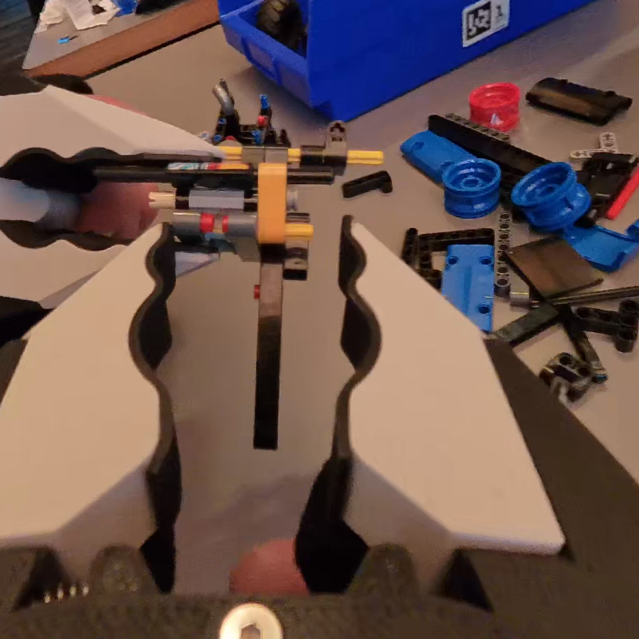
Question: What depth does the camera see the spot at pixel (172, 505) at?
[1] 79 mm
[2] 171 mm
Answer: [1] 79 mm

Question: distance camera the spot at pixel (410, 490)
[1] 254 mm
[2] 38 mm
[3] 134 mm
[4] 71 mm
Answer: [4] 71 mm

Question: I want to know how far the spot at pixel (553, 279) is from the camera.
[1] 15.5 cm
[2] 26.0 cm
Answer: [2] 26.0 cm

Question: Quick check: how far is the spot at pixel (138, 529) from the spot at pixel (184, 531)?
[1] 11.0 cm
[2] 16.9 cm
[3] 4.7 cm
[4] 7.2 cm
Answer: [2] 16.9 cm

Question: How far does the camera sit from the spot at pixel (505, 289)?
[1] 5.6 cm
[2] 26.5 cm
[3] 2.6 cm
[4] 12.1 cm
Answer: [2] 26.5 cm

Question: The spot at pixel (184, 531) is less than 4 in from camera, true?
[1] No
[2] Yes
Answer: [1] No

